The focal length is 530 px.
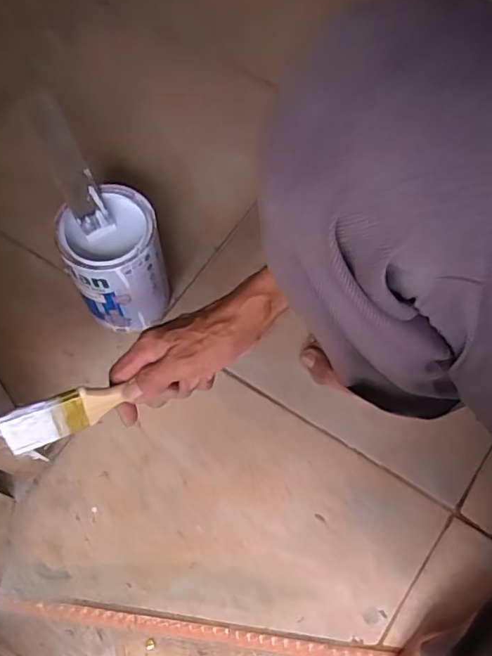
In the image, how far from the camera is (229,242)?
2.345 ft

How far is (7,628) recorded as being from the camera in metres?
0.54

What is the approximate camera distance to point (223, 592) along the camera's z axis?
496 millimetres

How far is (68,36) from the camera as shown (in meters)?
0.94

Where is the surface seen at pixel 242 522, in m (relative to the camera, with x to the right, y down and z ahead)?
(-0.003, 0.214, 0.534)

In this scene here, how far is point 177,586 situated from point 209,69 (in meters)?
0.71

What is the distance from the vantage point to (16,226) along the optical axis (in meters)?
0.74

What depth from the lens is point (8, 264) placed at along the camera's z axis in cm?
72.0

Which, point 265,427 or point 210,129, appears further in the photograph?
point 210,129

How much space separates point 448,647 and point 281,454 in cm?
25.4

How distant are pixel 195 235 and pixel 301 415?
0.951ft

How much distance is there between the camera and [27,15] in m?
0.93

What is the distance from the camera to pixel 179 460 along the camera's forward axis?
0.57 meters

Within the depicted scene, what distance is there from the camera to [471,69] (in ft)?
0.69

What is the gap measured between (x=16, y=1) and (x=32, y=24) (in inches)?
1.79

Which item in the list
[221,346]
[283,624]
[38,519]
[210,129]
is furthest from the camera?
[210,129]

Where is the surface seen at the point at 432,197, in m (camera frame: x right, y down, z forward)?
(0.068, -0.042, 0.214)

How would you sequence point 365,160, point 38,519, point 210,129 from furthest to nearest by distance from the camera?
point 210,129 > point 38,519 > point 365,160

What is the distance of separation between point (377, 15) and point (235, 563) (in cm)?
45.8

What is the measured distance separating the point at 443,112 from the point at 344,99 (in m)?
0.04

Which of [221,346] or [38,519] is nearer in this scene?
[221,346]

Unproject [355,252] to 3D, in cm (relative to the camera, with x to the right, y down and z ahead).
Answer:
(4.4, -2.5, 23.0)
